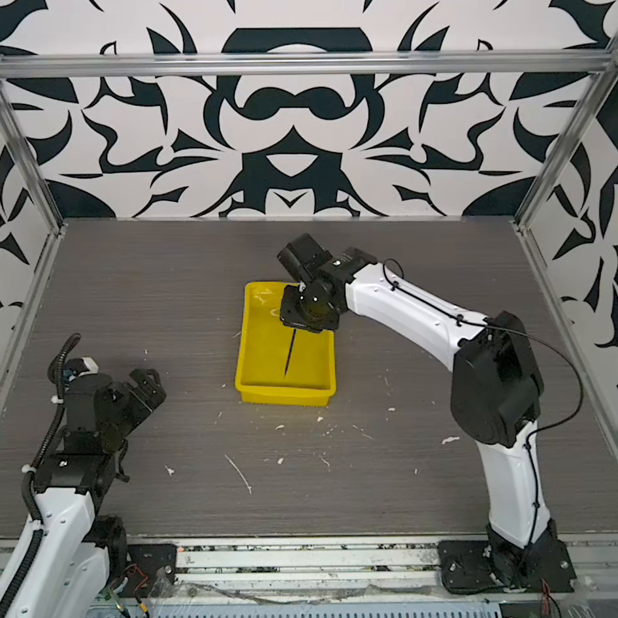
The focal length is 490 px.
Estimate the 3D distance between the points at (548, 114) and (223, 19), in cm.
71.3
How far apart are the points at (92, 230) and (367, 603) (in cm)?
97.5
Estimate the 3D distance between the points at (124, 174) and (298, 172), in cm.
41.3
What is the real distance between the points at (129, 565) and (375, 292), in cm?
55.6
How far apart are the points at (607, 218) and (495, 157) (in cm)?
27.1
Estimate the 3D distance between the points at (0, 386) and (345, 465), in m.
0.70
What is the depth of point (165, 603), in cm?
72.4
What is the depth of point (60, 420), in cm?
64.3
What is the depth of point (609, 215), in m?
0.97
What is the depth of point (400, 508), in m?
0.81
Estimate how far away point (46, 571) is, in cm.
49.1
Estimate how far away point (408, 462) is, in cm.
86.1
